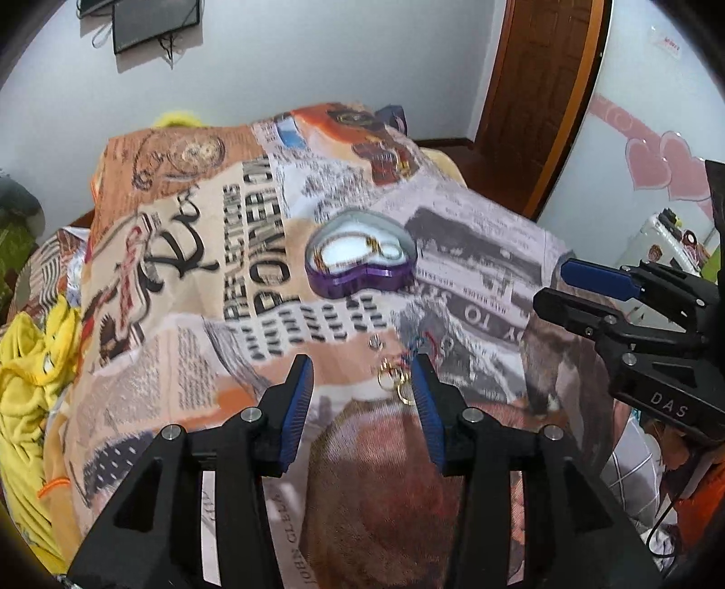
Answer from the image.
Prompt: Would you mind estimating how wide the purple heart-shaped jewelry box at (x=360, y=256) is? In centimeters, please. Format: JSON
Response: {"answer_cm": 10.0}

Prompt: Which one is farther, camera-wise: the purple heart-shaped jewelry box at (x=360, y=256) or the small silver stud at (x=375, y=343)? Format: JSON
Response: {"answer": "purple heart-shaped jewelry box"}

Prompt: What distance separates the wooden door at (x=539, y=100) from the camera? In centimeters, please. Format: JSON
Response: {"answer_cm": 120.8}

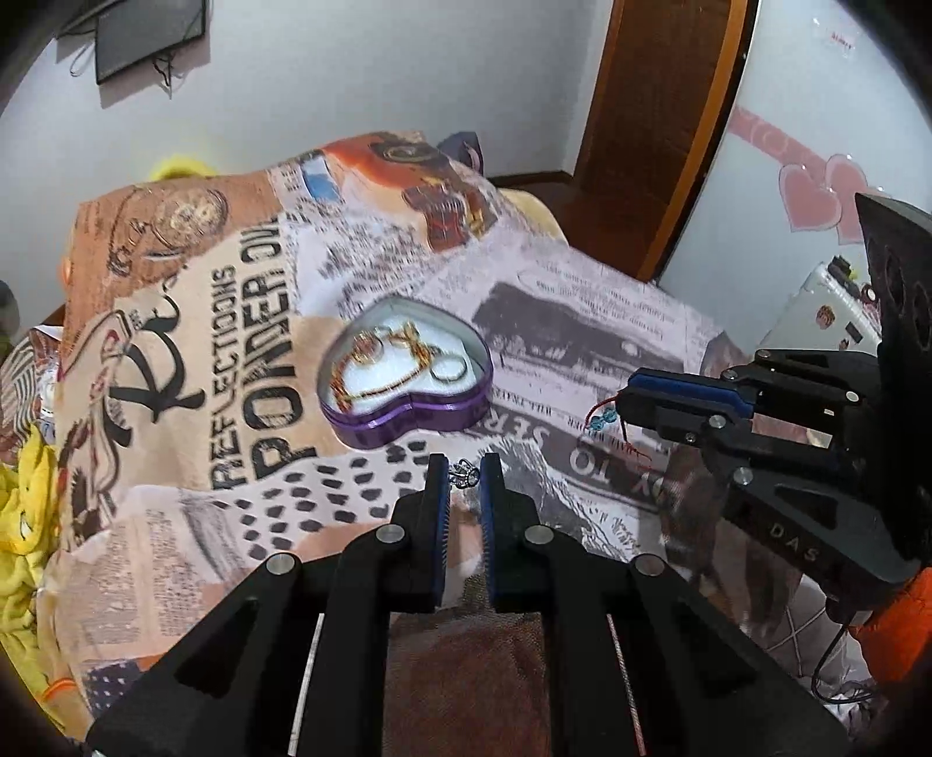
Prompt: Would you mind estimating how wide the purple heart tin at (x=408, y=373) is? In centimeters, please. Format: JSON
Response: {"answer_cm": 10.1}

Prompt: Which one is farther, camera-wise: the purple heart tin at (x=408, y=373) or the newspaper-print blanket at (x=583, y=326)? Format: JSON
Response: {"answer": "newspaper-print blanket"}

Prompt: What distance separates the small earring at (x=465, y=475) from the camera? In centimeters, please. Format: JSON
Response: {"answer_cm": 18.7}

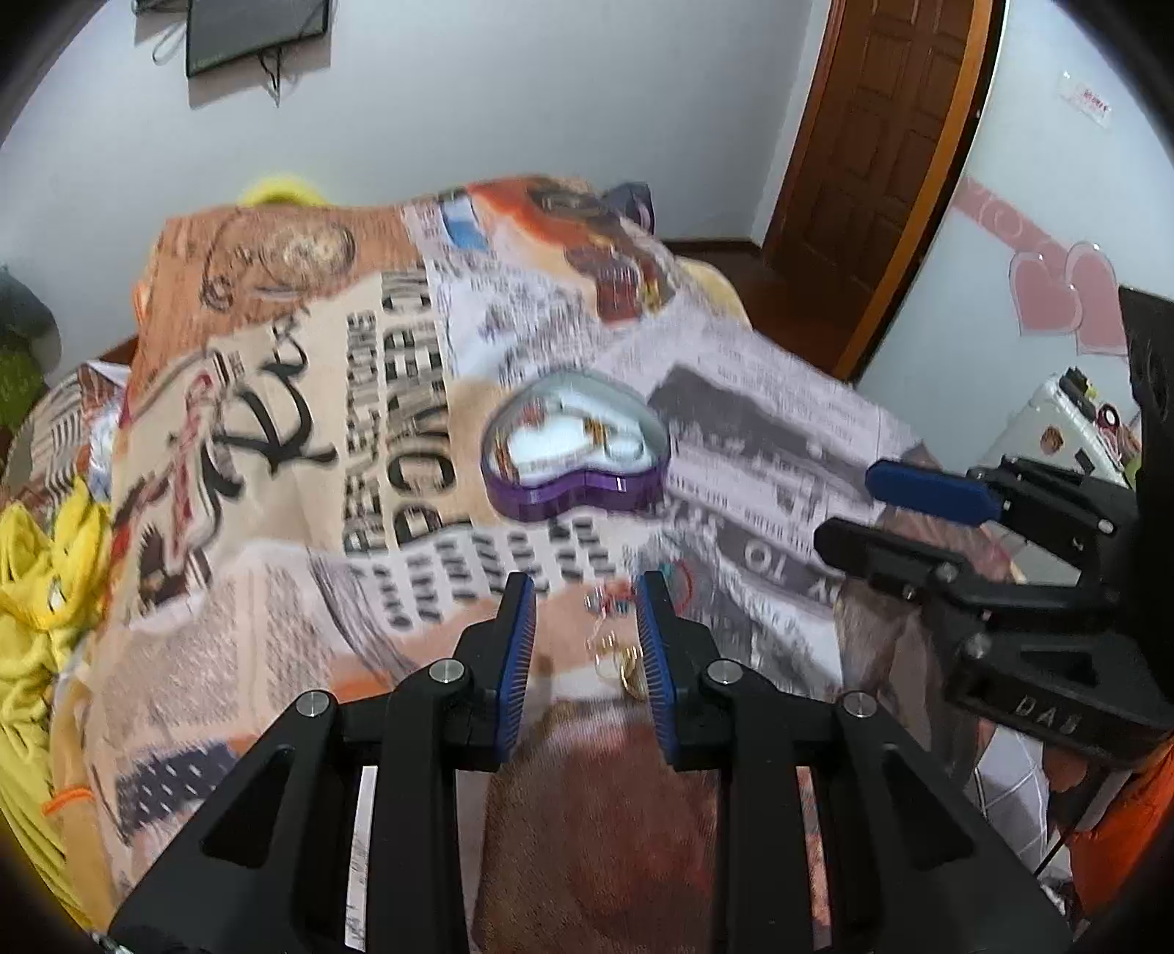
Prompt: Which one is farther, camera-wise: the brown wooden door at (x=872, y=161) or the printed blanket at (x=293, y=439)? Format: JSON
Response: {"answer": "brown wooden door"}

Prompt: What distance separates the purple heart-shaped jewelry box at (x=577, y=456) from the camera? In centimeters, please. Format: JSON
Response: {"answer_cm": 23.5}

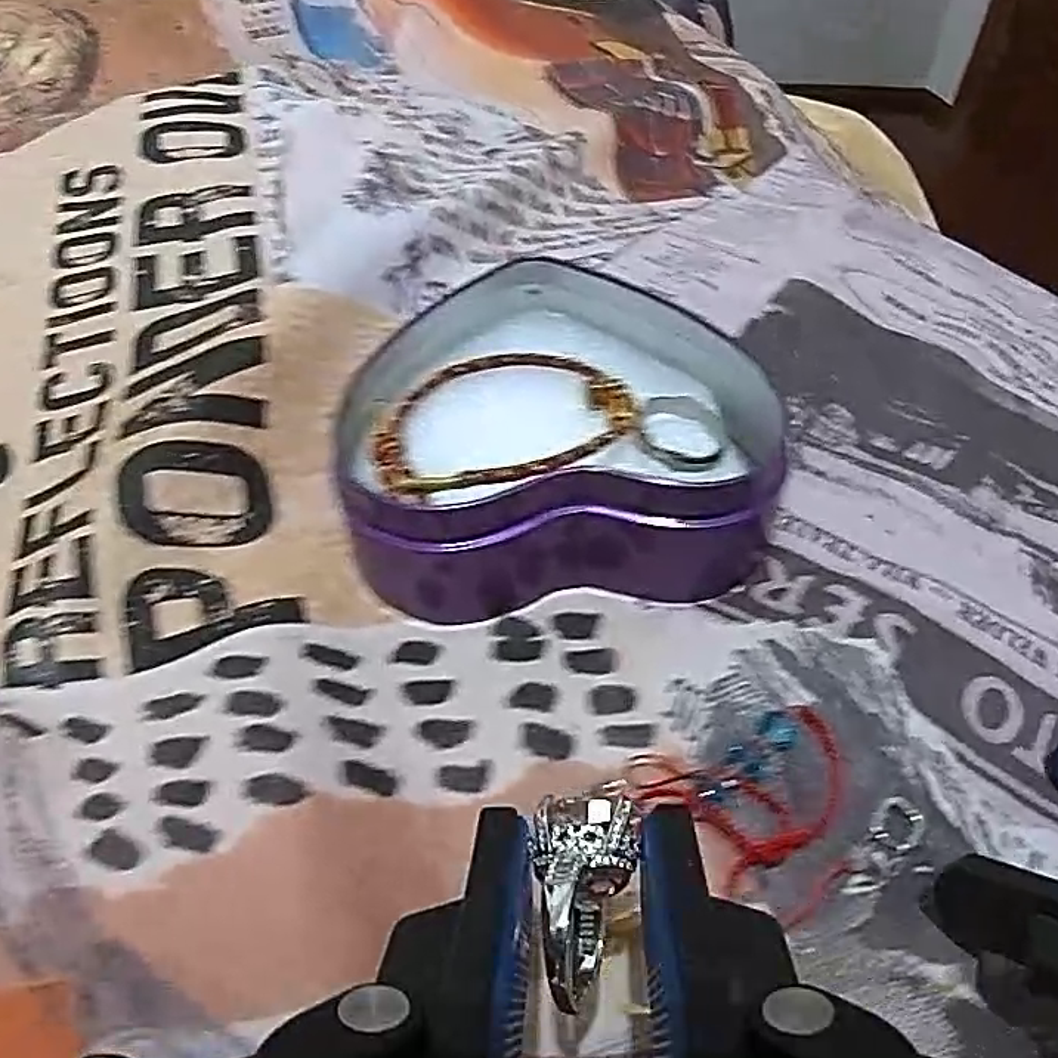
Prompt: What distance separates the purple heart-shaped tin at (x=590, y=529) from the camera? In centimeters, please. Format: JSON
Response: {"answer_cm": 18.9}

